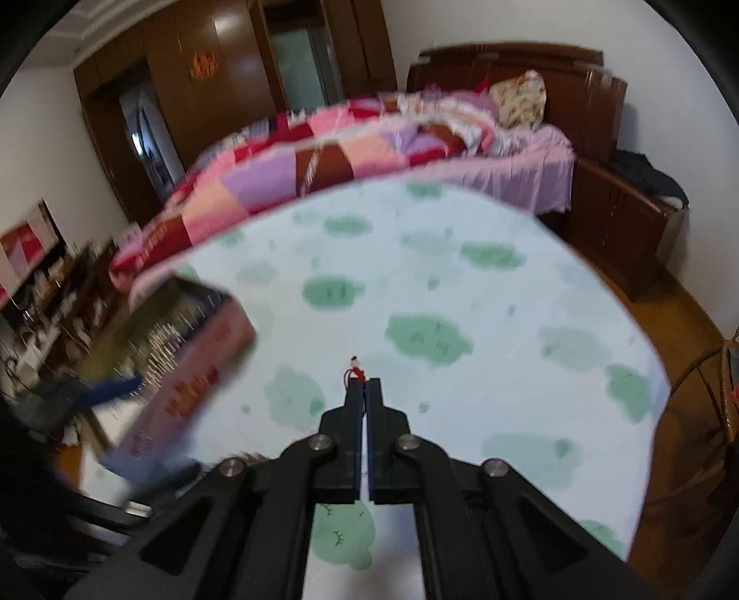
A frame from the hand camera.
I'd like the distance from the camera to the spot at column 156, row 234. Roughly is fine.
About 75 cm.
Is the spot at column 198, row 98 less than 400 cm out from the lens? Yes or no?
Yes.
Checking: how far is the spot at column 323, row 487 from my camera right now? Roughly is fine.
The spot at column 323, row 487 sits about 7 cm away.
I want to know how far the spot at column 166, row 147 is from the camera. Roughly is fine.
Close to 298 cm.
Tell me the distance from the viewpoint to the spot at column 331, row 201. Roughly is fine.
41 cm or so.
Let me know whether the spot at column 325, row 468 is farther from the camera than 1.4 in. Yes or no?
Yes.
